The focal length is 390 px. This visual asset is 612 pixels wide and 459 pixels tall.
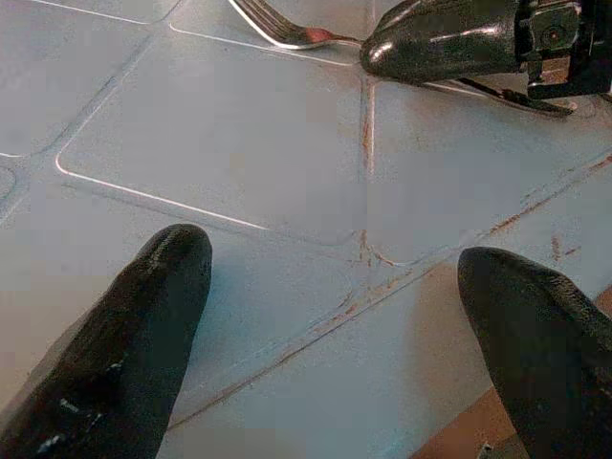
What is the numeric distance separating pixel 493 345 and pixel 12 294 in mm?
120

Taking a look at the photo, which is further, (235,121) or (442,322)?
(235,121)

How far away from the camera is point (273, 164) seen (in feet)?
0.44

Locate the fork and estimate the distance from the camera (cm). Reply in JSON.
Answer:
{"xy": [286, 33], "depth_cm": 19.1}

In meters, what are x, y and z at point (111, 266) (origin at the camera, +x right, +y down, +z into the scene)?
(-0.056, 0.010, 0.109)

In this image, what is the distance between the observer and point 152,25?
0.638 ft

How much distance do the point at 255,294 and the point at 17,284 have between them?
63mm

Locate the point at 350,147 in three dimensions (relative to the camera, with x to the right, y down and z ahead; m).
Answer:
(0.014, -0.029, 0.142)

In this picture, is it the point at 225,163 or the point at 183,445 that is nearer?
the point at 183,445

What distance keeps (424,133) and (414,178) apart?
0.03 meters

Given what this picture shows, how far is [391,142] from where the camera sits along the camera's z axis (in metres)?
0.14

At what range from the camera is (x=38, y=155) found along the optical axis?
13.1cm

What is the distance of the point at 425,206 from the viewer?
129 millimetres

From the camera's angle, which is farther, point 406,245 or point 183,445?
point 406,245

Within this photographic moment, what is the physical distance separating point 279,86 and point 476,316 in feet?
0.39

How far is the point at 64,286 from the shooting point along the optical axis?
10.4 centimetres

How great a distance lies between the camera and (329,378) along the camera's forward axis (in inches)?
3.76

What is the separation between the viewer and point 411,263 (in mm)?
116
